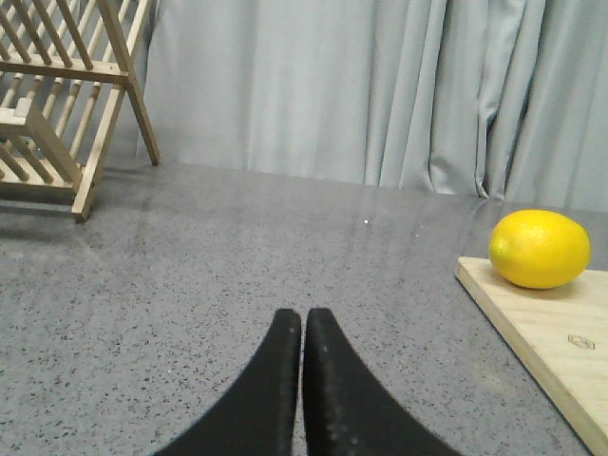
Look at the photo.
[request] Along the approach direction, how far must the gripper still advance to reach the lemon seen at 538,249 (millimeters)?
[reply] 233
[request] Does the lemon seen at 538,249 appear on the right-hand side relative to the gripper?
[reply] Yes.
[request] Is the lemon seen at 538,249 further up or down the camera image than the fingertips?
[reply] Up.
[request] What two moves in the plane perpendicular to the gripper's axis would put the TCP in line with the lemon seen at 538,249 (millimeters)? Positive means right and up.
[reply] 185, -86
